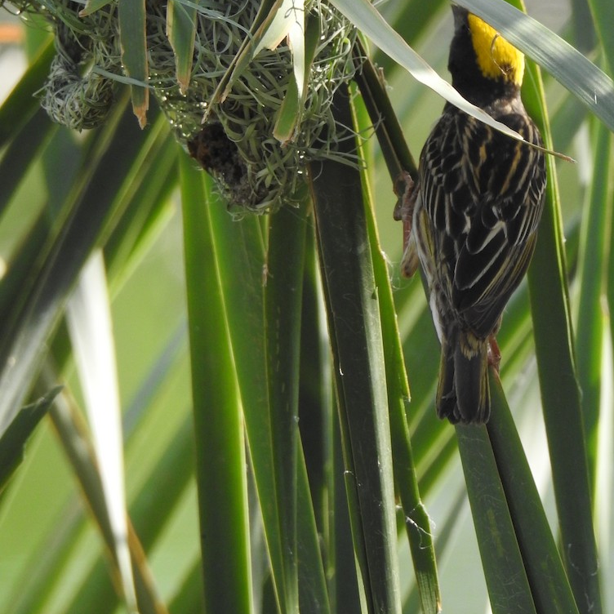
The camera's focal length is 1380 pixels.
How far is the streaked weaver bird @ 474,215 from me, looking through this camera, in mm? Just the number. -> 468
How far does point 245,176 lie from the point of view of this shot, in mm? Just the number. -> 378
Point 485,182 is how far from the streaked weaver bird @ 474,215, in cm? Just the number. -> 1.8
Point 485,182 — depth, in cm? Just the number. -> 48.1
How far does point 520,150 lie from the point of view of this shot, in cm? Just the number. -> 49.4
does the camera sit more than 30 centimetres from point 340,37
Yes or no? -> Yes
